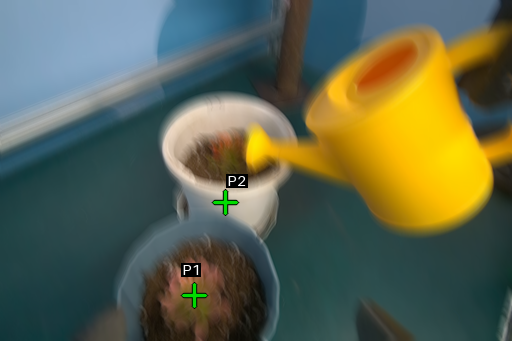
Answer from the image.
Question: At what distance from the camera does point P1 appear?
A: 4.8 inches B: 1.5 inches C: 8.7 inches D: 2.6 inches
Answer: C

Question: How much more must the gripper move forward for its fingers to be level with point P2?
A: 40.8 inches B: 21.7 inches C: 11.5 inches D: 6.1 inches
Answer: D

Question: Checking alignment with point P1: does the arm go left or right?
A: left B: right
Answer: A

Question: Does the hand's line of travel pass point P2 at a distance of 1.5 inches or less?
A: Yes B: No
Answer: B

